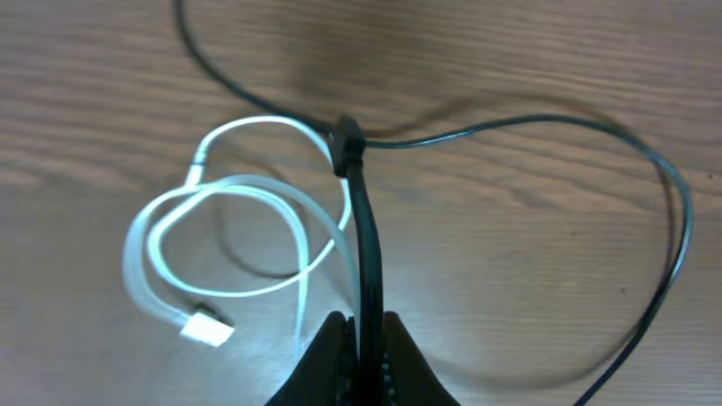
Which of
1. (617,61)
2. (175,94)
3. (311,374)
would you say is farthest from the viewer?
(617,61)

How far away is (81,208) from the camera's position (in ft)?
0.746

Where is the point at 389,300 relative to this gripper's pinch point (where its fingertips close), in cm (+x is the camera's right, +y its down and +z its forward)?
(1.9, 3.2, 15.2)

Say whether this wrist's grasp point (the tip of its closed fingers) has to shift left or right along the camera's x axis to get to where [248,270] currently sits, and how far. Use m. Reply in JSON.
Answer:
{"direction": "left", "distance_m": 0.074}

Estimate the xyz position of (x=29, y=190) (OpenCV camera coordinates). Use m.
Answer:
(-0.206, -0.008, 0.224)

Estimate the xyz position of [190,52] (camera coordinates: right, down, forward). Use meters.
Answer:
(-0.109, -0.095, 0.228)

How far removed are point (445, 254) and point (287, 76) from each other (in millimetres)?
156

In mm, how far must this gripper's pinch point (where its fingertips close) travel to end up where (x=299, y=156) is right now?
161

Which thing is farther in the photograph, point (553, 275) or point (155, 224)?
point (553, 275)

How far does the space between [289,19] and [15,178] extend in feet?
0.642

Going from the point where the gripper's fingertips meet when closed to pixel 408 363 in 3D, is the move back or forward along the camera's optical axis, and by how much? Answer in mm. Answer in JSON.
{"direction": "back", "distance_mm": 29}

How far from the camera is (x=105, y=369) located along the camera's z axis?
0.234 m

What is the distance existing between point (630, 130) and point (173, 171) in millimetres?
310

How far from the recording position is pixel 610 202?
0.257 metres

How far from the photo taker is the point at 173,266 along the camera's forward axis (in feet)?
0.768

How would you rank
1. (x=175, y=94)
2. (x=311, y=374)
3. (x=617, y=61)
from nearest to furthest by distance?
(x=311, y=374)
(x=175, y=94)
(x=617, y=61)

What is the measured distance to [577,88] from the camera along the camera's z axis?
250 millimetres

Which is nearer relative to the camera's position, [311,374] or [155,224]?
[311,374]

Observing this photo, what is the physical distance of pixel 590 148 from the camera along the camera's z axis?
0.253m

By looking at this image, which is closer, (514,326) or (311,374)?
(311,374)

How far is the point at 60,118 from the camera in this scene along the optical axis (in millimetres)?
223

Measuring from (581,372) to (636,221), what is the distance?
0.116 meters

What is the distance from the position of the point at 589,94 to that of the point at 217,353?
307 mm

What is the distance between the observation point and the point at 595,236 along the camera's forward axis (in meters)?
0.257

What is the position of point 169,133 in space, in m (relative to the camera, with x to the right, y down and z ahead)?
(-0.122, -0.044, 0.229)

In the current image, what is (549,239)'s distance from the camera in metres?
0.255

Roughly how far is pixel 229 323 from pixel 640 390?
0.299 meters
